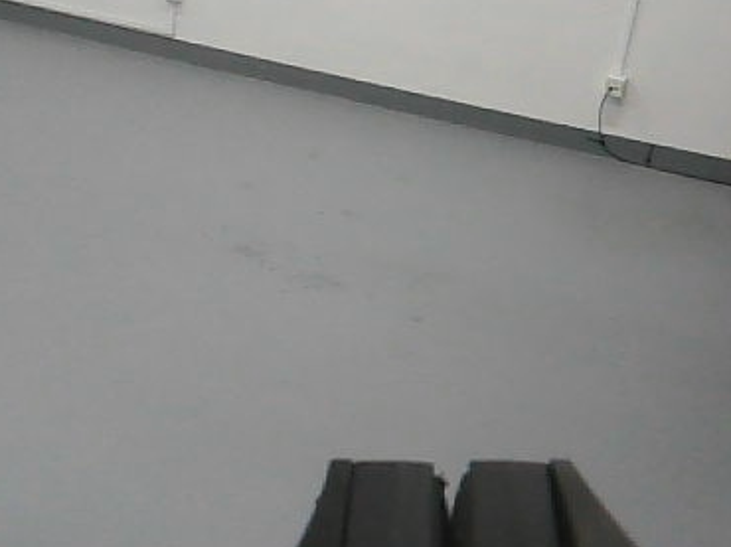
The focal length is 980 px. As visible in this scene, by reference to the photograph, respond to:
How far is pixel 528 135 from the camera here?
415.0 centimetres

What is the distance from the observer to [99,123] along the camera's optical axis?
3517 millimetres

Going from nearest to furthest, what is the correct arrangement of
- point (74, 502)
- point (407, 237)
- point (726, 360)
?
point (74, 502), point (726, 360), point (407, 237)

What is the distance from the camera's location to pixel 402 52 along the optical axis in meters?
4.232

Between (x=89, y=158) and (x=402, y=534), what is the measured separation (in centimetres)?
316.6

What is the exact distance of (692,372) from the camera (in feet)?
7.427

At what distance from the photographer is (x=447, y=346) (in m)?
2.229

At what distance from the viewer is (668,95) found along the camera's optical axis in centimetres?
390.3

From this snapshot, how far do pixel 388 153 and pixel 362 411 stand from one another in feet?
6.200

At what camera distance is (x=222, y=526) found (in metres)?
1.561

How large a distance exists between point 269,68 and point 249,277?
7.295 ft

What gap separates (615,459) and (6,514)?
1.072 m

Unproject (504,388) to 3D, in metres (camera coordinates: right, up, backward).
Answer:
(0.297, -0.247, -2.085)

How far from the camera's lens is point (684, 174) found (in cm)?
396.2

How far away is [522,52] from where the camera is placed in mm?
4054

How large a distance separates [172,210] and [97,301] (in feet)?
2.057

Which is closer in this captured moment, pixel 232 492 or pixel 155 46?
pixel 232 492

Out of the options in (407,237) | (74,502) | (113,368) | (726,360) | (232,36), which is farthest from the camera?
(232,36)

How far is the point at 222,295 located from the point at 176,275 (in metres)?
0.146

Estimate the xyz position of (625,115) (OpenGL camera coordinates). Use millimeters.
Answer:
(1072, 656, -3992)

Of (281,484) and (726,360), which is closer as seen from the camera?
(281,484)

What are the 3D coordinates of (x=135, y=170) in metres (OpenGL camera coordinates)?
(-0.706, 0.316, -3.095)

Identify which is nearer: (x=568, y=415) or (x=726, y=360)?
(x=568, y=415)
